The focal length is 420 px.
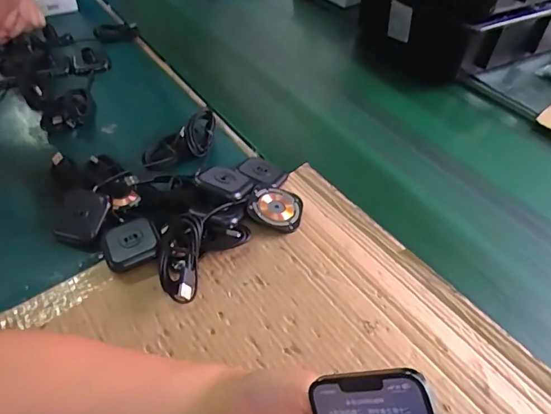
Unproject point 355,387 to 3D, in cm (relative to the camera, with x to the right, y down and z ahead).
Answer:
(4.5, 10.2, 23.6)

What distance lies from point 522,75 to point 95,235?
739 millimetres

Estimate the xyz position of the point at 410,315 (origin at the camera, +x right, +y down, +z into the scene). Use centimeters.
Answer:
(12.9, 10.4, 40.0)

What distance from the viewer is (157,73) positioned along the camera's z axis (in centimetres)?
68.0

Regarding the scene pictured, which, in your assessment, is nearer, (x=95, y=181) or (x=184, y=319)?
(x=184, y=319)

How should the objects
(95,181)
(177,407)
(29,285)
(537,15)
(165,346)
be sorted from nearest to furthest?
(177,407) < (165,346) < (29,285) < (95,181) < (537,15)

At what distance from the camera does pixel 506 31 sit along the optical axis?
651 mm

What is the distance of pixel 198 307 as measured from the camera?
0.399m

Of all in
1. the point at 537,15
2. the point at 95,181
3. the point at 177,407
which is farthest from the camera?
the point at 537,15

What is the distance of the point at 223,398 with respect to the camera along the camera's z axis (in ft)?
0.947

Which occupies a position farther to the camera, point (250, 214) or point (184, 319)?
point (250, 214)

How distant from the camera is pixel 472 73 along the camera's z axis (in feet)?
2.254

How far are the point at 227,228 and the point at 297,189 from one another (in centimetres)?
12.2

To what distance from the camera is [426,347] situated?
14.81 inches

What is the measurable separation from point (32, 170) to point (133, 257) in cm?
23.3

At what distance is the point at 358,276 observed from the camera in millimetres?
428

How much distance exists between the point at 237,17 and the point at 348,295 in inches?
38.55

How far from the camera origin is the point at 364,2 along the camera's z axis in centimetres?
81.5

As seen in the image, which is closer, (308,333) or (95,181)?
(308,333)

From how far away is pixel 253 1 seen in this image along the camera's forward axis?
110.7cm

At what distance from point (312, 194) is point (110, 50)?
1.537 feet

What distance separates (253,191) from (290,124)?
189 millimetres

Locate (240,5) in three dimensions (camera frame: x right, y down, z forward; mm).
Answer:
(-96, -545, 1133)
